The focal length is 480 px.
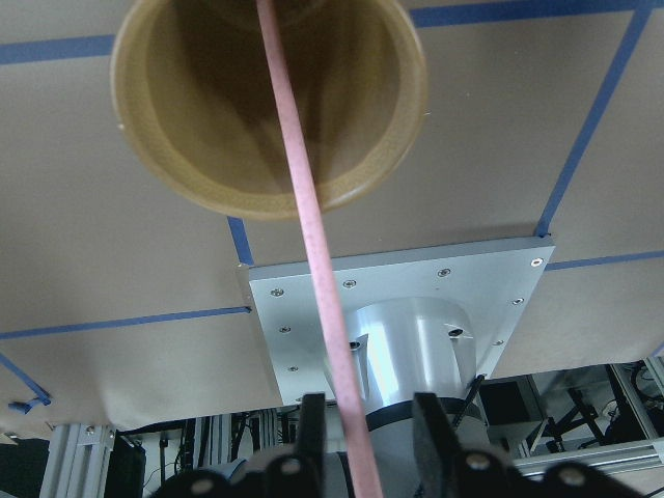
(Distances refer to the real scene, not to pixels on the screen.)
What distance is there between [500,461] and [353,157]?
9.5 cm

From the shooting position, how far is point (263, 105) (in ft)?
0.61

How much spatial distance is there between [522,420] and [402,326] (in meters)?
1.56

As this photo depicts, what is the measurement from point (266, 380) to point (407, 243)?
0.845ft

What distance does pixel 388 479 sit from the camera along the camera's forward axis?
1.171 ft

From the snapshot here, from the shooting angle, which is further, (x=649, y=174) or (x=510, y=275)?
(x=510, y=275)

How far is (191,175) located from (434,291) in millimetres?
314

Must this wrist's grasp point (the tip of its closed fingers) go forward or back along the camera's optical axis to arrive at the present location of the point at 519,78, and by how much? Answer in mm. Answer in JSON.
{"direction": "forward", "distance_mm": 115}

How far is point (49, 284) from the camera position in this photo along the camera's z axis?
0.37 m

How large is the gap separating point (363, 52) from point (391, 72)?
2.8 cm

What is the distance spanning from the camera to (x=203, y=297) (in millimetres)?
405

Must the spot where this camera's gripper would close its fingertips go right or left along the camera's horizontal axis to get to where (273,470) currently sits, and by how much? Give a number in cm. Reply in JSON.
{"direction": "left", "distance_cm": 2.6}

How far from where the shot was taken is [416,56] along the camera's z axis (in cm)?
11.9

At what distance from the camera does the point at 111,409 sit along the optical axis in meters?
0.55

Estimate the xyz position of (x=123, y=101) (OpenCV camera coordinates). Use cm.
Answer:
(-5.2, -3.7, 12.0)

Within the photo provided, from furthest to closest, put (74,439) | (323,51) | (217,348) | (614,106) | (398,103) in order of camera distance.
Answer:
(74,439), (217,348), (614,106), (323,51), (398,103)

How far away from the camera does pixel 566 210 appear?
1.222ft

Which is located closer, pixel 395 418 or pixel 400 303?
pixel 395 418

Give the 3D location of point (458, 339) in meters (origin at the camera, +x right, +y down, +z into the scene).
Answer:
(0.111, 0.082, 0.435)

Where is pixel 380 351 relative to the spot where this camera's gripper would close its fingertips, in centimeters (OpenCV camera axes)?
(2.7, 2.9, 25.0)

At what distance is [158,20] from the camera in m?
0.12

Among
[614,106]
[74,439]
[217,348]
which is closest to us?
[614,106]

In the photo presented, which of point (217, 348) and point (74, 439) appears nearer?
point (217, 348)

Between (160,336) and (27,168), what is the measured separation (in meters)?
0.21

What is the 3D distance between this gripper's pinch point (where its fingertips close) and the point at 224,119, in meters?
0.12

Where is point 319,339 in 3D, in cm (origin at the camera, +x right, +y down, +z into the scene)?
(-1.5, 8.7, 46.4)

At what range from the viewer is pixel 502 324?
48.3 centimetres
